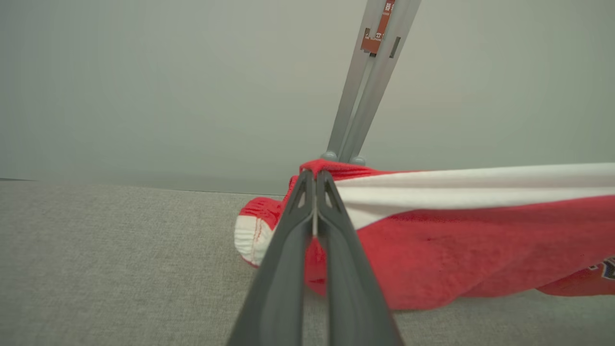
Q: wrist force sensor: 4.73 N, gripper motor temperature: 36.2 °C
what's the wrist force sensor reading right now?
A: the wrist force sensor reads 4.73 N.
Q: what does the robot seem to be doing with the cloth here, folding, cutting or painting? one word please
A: folding
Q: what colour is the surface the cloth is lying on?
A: the surface under the cloth is grey.
Q: What's the distance to the plain wall @ (144, 86) from the camera position (centimeters)? Answer in a sentence.
A: Looking through the camera, the plain wall @ (144, 86) is about 42.5cm away.
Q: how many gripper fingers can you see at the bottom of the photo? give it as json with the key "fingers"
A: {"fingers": 2}
